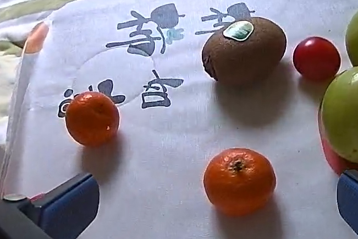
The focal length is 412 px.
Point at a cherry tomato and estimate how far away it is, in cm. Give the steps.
Pixel: (315, 59)
Opposite edges: (301, 75), (332, 43)
Apparent span = √((332 − 301)² + (75 − 43)²) = 45 px
Real span ≈ 3.1 cm
Depth = focal length × real span ÷ apparent span = 412 × 3.1 ÷ 45 = 28.4 cm
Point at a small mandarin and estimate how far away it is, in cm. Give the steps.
Pixel: (239, 182)
Opposite edges: (204, 191), (274, 172)
Apparent span = √((274 − 204)² + (191 − 172)²) = 73 px
Real span ≈ 3.8 cm
Depth = focal length × real span ÷ apparent span = 412 × 3.8 ÷ 73 = 21.4 cm
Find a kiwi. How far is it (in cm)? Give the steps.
Pixel: (243, 51)
Opposite edges: (206, 72), (283, 31)
Apparent span = √((283 − 206)² + (72 − 31)²) = 87 px
Real span ≈ 6.1 cm
Depth = focal length × real span ÷ apparent span = 412 × 6.1 ÷ 87 = 28.9 cm
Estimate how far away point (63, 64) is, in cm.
33.5
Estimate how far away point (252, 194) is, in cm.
20.7
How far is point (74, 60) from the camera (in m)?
0.338
